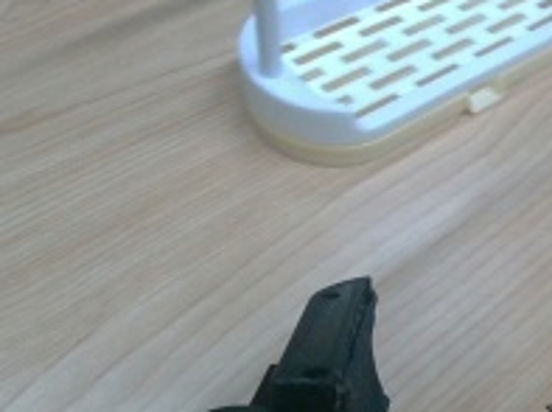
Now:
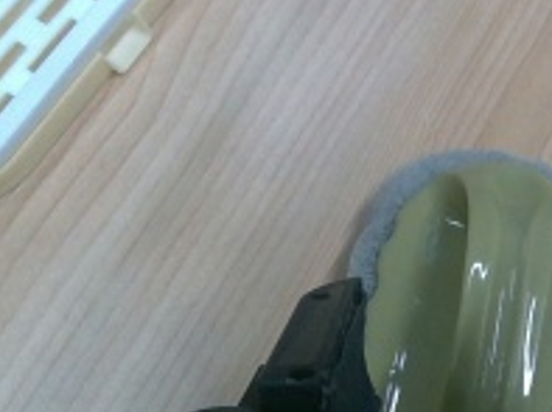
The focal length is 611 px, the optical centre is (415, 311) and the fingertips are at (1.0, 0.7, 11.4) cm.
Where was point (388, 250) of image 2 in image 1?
out of view
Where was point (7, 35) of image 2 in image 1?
[405, 58]
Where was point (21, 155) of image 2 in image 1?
[387, 138]
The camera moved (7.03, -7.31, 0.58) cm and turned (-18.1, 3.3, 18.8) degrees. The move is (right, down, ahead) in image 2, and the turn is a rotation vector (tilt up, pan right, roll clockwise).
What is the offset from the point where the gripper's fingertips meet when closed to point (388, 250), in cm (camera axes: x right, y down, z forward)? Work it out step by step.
Same point in image 1: out of view, so can't triangulate
Estimated depth ≈ 17.1 cm
Right of the camera = (x - centre x) * depth / focal length = (388 - 415) * 17.1 / 611 = -0.8 cm
Down from the camera = (y - centre y) * depth / focal length = (250 - 311) * 17.1 / 611 = -1.7 cm
From the fingertips = (right, down, depth) - fingertips = (-0.8, -1.7, 17.1) - (1.0, 0.7, 11.4) = (-1.8, -2.4, 5.7) cm
Would closing now pinch that exact spot? no
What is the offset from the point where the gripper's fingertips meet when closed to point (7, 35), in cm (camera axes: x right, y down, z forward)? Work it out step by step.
Same point in image 1: (405, 58)
Lens distortion: small
Corrected for the turn = (405, 58) rotated by (18.1, -3.3, -18.8) degrees = (229, -183)
Shift in x = 229 - 7 = 222 px
Pixels from centre = 229 - 415 = -186 px
Depth = (focal length * move right - pixels from centre * move ahead) / shift = (611 * 7.03 - (-186) * 0.58) / 222 = (4295.33 - (-107.88)) / 222 = 4403.21 / 222 = 19.8 cm
Right of the camera ≈ -13.4 cm
Down from the camera ≈ -9.1 cm
From the fingertips = (right, down, depth) - fingertips = (-13.4, -9.1, 19.8) - (1.0, 0.7, 11.4) = (-14.4, -9.8, 8.4) cm
Would closing now pinch that exact spot? no
